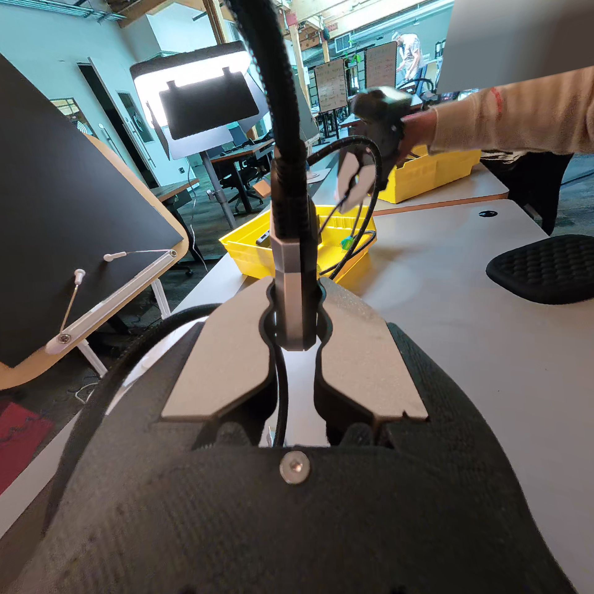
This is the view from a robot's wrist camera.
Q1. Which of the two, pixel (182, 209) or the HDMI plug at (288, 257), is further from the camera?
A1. Pixel (182, 209)

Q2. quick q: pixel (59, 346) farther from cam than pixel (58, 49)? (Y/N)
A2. N

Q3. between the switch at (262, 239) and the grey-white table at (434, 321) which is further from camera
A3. The switch

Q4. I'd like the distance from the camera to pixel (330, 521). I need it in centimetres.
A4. About 4.3 centimetres

